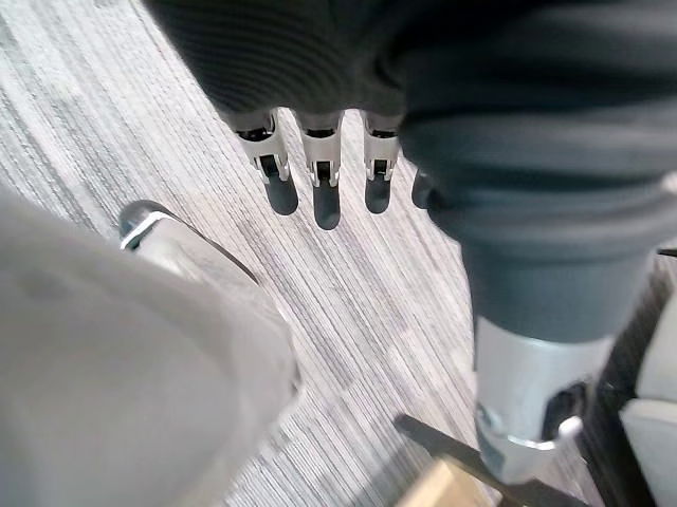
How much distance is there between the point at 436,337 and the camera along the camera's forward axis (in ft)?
1.925

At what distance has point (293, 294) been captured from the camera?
0.474 meters

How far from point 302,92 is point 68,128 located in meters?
0.464

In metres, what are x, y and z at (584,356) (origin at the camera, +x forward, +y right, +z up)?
(0.063, 0.047, -0.019)

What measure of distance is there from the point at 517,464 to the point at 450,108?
0.307 feet

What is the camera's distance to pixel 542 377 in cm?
6.9

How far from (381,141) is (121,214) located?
1.285ft

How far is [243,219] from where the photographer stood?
0.451 metres

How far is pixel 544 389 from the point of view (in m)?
0.071

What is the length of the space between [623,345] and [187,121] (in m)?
1.028

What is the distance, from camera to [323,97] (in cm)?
7.3

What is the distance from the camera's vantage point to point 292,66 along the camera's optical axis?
0.210 ft

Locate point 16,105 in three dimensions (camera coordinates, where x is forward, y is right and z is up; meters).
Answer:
(0.359, -0.381, 0.182)

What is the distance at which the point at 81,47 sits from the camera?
39.1 centimetres

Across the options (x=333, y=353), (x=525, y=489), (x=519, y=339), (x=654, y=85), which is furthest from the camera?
(x=333, y=353)

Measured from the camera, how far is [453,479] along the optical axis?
1.396ft

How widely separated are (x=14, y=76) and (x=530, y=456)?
58.0 centimetres

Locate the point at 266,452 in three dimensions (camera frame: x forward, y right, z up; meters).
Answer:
(0.433, -0.110, -0.257)

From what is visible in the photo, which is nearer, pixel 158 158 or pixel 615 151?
pixel 615 151

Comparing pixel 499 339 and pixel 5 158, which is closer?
pixel 499 339

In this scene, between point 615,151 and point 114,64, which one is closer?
point 615,151

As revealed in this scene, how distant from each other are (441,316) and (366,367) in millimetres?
178

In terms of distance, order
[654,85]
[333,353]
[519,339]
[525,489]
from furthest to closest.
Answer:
1. [333,353]
2. [525,489]
3. [519,339]
4. [654,85]
